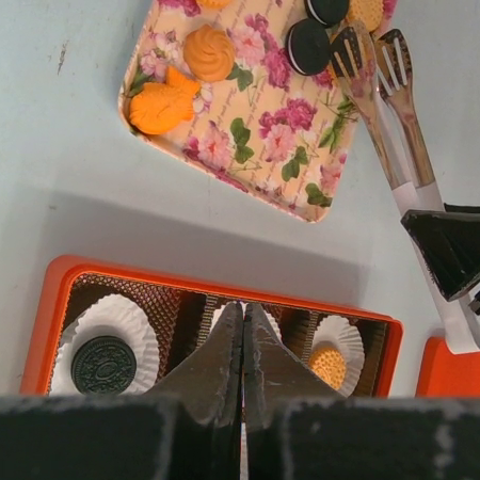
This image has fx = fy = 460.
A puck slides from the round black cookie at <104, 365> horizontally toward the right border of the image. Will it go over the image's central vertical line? yes
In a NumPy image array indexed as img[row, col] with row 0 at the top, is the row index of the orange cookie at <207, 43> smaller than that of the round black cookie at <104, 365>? yes
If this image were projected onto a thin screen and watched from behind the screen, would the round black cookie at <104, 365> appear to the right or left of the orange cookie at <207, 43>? right
